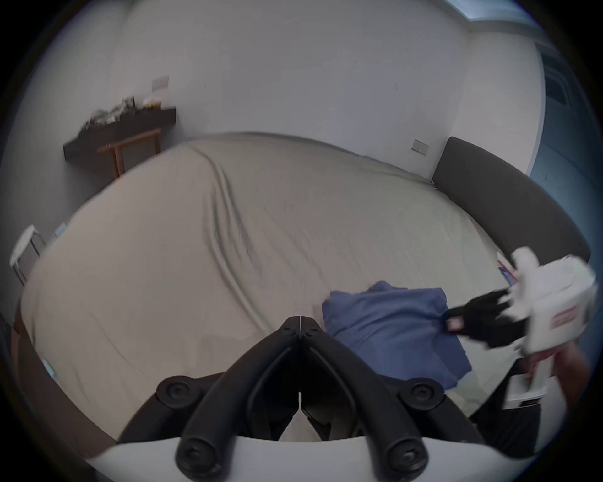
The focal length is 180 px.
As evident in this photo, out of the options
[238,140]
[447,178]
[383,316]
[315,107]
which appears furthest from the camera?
[447,178]

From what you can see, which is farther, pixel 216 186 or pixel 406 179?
pixel 406 179

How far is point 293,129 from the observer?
113.5 cm

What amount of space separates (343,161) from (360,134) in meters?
0.492

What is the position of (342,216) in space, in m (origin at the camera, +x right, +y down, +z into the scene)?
(0.102, -0.064, 0.437)

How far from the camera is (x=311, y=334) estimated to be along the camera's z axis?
83 millimetres

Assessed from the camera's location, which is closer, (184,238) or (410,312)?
(410,312)

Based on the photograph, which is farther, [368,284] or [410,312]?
[368,284]

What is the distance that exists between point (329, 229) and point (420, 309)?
0.241m

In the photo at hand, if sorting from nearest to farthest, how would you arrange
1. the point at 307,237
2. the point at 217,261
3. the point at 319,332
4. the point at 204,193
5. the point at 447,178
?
1. the point at 319,332
2. the point at 217,261
3. the point at 307,237
4. the point at 204,193
5. the point at 447,178

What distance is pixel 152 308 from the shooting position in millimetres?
173

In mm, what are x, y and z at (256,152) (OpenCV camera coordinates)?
(-214, -423, 756)

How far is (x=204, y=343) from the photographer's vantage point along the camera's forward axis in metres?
0.165

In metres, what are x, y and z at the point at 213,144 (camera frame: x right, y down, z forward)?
(-0.492, -0.542, 0.815)

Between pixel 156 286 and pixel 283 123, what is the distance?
1292mm

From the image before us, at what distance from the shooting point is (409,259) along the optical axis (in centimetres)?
36.3

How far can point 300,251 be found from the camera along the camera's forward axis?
12.33 inches

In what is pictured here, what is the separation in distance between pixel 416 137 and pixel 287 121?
1071 millimetres

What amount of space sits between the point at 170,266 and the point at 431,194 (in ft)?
4.313

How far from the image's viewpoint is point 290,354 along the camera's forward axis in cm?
7.3

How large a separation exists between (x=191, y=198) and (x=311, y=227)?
0.985 feet

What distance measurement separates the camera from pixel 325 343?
7.4 centimetres

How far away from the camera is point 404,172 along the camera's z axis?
1180mm
